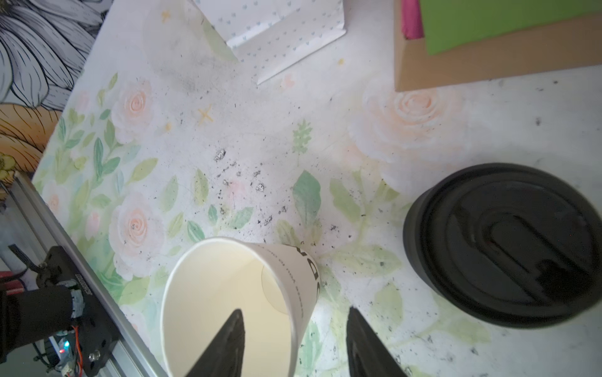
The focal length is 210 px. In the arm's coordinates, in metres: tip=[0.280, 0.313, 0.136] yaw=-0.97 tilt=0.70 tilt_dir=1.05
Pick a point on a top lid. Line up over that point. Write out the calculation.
Top lid: at (513, 229)
Spot straight below the gripper: (299, 313)
Error right in the picture ≈ 0.113 m
Error up in the picture ≈ 0.038 m
Picture right, in the arm's axes = (cos(yaw), sin(yaw)) = (cos(-0.97), sin(-0.97)) = (0.565, -0.825)
Picture up, in the arm's axes = (-sin(yaw), cos(yaw)) = (0.825, 0.565)
Move = error right × picture right + error up × picture up = 0.113 × (0.565, -0.825) + 0.038 × (0.825, 0.565) = (0.095, -0.072) m
New position = tip + move = (0.280, 0.313) + (0.095, -0.072) = (0.375, 0.241) m
Distance to move = √(0.095² + (-0.072)²) = 0.119 m
Already lined up (within 0.02 m)? 0.119 ≥ 0.02, so no
